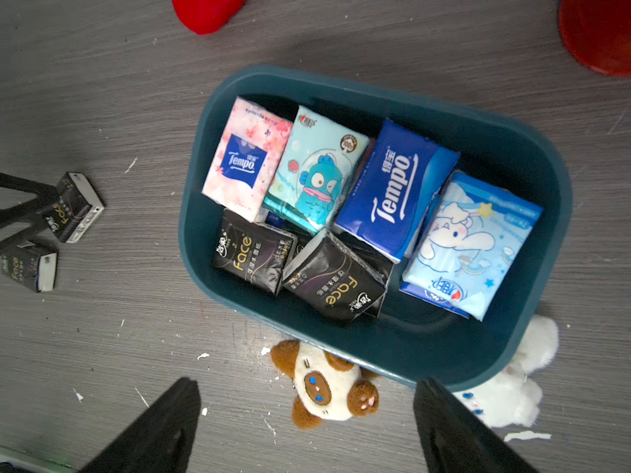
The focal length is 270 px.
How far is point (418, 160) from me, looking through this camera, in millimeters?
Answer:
Approximately 164 mm.
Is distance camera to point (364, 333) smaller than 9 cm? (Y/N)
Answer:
N.
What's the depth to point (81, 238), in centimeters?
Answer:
Point (81, 238) sits about 32.9 cm away.
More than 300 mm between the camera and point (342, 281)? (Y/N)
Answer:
N.
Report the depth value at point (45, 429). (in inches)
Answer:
Its depth is about 14.9 in.
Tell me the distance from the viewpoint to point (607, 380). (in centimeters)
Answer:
About 19.9 cm.
